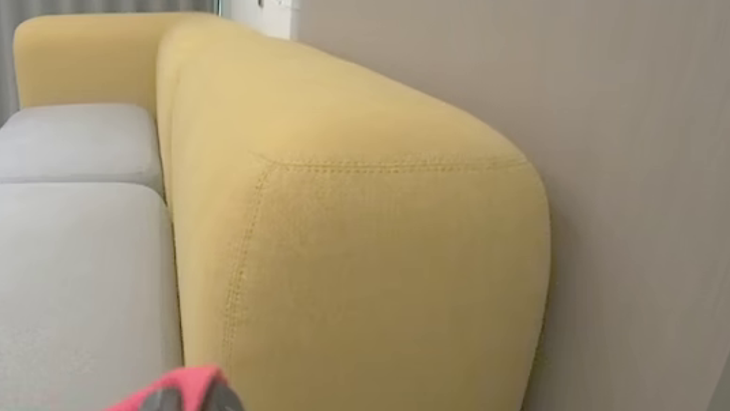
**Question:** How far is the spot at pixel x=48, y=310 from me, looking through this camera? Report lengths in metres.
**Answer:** 0.875

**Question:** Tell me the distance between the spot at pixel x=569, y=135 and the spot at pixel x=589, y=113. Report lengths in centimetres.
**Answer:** 3.0

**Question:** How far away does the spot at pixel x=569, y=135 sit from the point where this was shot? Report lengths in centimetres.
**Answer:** 68.4

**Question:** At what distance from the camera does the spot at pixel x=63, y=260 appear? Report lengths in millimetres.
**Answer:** 1068

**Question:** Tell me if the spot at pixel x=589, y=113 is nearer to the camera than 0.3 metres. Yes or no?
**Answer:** No.

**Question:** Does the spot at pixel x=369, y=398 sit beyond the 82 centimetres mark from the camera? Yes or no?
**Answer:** No.

